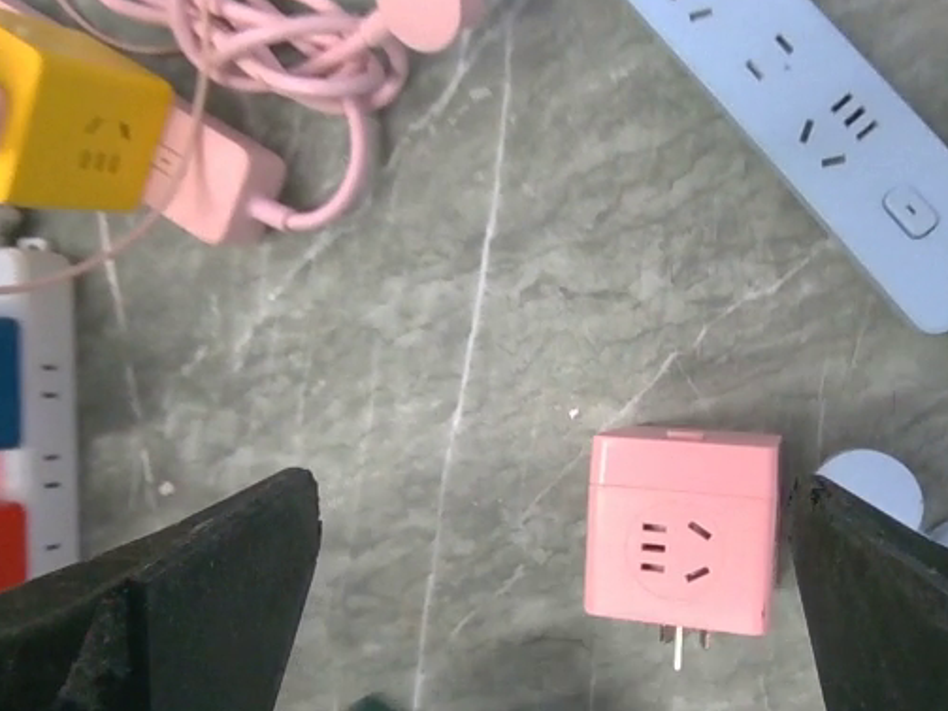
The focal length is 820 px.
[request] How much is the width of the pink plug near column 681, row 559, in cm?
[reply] 5.9
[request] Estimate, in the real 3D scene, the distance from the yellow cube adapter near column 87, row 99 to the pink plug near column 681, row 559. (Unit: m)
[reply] 0.275
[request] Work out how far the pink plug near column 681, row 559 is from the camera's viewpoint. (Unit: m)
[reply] 0.256
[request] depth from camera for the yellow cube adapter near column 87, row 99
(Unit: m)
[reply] 0.304
